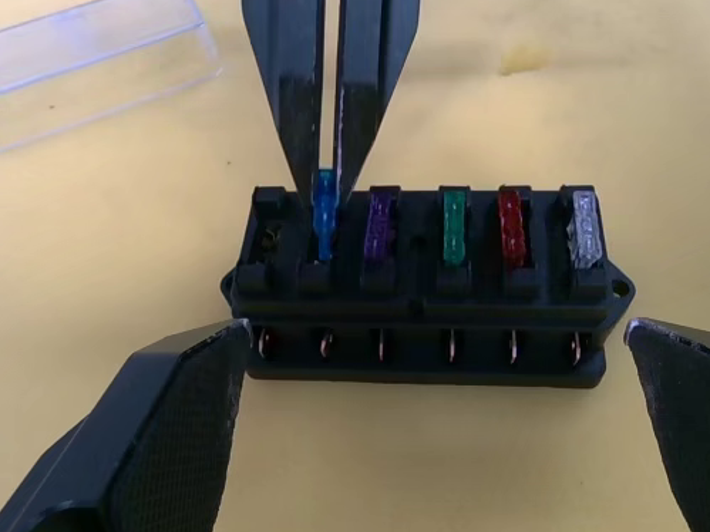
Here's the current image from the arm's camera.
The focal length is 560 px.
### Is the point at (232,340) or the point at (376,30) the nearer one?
the point at (232,340)

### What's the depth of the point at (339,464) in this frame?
13.2 cm

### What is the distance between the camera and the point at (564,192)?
13.1 cm

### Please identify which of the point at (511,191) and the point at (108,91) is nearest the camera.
the point at (511,191)

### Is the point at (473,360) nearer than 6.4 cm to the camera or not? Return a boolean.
false

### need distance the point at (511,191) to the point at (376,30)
4.7 cm

